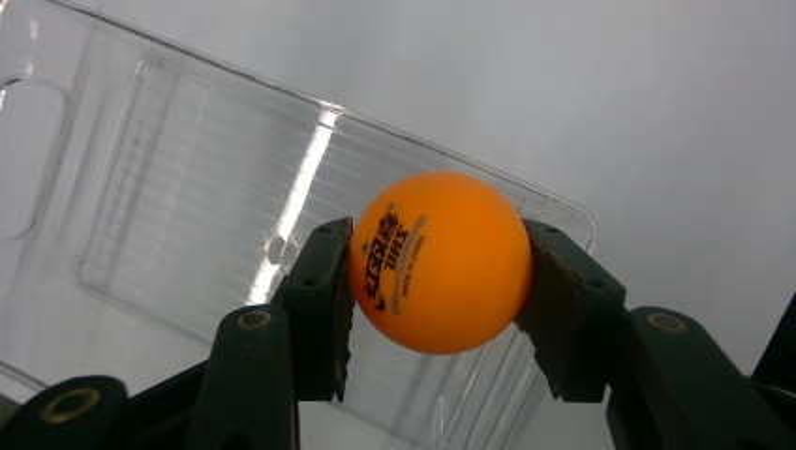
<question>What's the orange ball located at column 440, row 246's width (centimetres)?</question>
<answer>3.7</answer>
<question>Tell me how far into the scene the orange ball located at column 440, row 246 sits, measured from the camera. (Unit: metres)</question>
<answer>0.074</answer>
